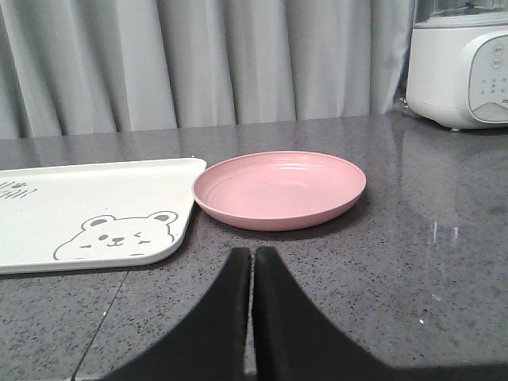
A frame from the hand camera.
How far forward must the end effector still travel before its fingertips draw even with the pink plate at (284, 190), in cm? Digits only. 33.8
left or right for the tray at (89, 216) left
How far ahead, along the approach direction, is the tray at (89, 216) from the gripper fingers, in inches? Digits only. 12.1
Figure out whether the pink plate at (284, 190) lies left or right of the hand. right
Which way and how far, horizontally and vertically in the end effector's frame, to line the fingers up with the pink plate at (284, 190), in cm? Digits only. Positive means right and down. (4.2, 11.3)
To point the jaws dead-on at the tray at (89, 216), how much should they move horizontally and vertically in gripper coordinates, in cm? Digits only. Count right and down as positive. (-18.3, 13.1)
